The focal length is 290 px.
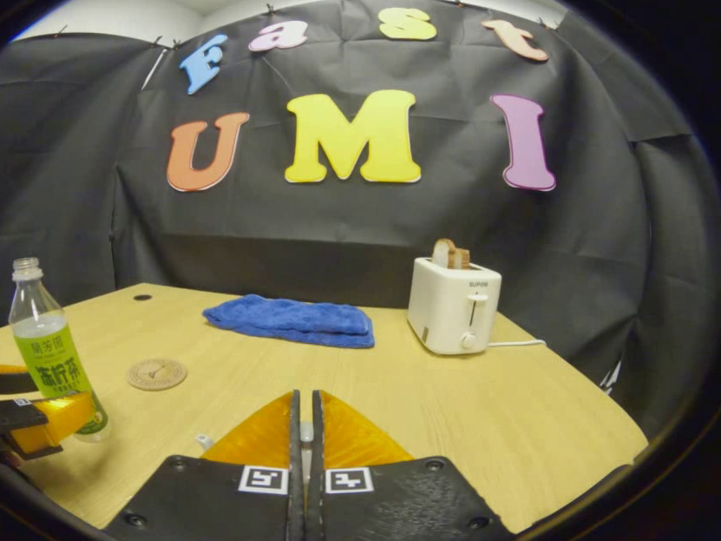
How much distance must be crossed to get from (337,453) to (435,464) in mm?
37

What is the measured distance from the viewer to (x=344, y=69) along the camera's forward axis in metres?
0.614

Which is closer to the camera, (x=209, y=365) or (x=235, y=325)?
(x=209, y=365)

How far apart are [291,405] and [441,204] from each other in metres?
0.616

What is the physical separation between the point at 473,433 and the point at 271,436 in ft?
0.883

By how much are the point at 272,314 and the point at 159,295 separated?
40.1 cm

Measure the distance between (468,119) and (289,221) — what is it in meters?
0.580

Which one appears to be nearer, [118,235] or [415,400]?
[415,400]

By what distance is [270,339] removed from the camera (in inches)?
18.88

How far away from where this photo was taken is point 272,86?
2.147ft

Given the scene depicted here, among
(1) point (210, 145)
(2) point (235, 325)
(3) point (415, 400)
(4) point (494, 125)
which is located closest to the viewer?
(3) point (415, 400)

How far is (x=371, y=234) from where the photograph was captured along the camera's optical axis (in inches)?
26.36

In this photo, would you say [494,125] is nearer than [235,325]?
No

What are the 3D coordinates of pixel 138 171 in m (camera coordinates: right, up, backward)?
(-0.804, 0.434, -0.713)

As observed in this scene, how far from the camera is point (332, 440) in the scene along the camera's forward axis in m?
0.090

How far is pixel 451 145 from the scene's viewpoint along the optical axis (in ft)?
1.967

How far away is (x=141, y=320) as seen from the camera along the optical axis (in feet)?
1.491

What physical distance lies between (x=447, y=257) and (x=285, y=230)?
413 mm

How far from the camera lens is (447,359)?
0.449m

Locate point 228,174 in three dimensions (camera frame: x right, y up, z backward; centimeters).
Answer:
(-37.7, 32.4, -69.9)

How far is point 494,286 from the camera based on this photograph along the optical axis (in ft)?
1.411

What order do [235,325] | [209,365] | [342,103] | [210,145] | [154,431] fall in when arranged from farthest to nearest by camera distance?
[210,145]
[342,103]
[235,325]
[209,365]
[154,431]

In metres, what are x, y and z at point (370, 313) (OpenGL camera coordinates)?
(0.025, -0.120, -0.669)
